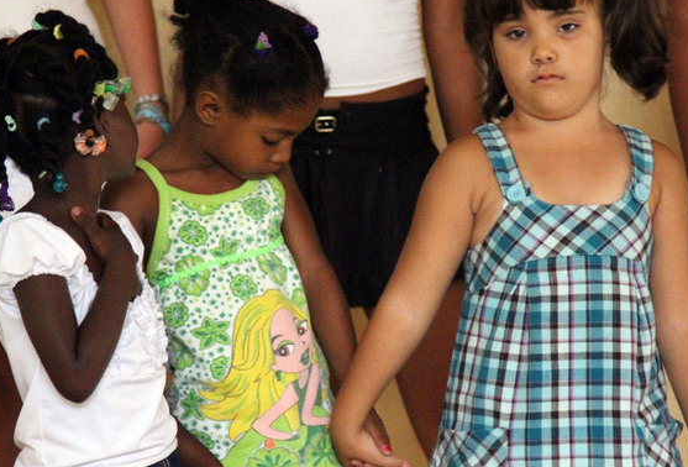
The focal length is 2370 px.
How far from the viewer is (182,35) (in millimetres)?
4710

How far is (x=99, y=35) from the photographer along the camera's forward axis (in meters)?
5.67

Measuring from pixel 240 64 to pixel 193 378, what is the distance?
60cm

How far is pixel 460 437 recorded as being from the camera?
431cm

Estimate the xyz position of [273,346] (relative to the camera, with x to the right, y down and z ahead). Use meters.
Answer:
(-0.13, 0.21, 4.48)

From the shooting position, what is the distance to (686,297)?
4422 millimetres

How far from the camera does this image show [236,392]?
14.5 feet

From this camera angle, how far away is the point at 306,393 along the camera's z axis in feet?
15.0

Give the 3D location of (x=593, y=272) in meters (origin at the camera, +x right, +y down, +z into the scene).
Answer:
(0.45, 0.07, 4.26)

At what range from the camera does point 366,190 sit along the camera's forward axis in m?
5.27

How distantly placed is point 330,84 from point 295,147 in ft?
0.54

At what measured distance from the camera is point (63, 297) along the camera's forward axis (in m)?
3.94

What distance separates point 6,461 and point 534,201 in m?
1.73

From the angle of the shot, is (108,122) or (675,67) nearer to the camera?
(108,122)

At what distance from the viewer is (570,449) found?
4.16 metres

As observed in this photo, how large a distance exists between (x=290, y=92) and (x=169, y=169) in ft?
0.97

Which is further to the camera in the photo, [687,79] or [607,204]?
[687,79]

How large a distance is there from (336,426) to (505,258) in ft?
1.47

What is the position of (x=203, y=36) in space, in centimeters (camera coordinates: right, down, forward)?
(-27, -38, 461)

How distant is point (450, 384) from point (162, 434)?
62 centimetres

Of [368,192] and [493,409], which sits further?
[368,192]
